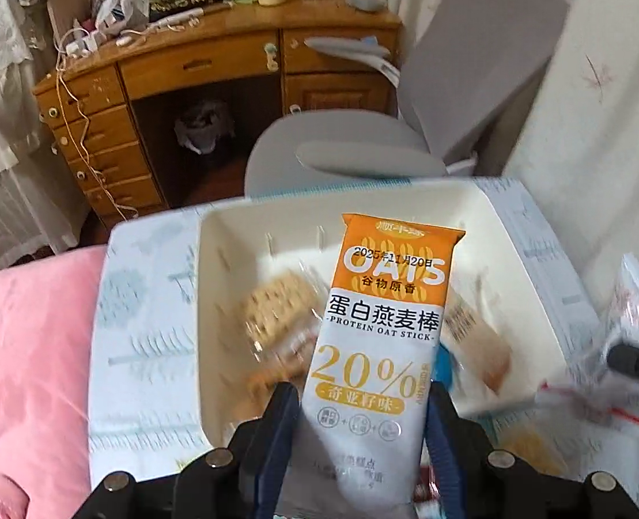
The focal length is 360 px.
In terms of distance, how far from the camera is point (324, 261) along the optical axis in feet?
1.383

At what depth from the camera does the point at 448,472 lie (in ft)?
0.224

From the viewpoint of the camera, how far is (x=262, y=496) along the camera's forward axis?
62mm

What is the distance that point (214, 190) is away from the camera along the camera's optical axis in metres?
1.444

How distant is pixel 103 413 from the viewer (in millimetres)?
314

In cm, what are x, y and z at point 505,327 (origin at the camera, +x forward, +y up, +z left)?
(34.9, -7.2, -20.5)

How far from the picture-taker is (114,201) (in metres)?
1.239

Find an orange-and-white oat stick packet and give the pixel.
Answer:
(380, 350)

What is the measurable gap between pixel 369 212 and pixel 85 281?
53.2cm

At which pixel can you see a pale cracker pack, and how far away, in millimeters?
(276,310), 353 millimeters

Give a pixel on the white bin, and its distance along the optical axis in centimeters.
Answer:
(207, 315), 30.9 centimeters

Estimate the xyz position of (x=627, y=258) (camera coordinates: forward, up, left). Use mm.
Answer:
(165, 8, -197)

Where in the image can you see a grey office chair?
(414, 143)

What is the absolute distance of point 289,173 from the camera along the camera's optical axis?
816mm

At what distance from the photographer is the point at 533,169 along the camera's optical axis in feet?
1.618

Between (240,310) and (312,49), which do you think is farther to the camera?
(312,49)

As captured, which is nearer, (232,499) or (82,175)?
(232,499)

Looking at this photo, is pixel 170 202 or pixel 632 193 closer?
pixel 632 193

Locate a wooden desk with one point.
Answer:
(172,74)

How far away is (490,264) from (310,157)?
0.957ft

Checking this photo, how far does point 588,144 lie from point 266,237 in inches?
18.04

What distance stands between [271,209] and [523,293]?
275 millimetres
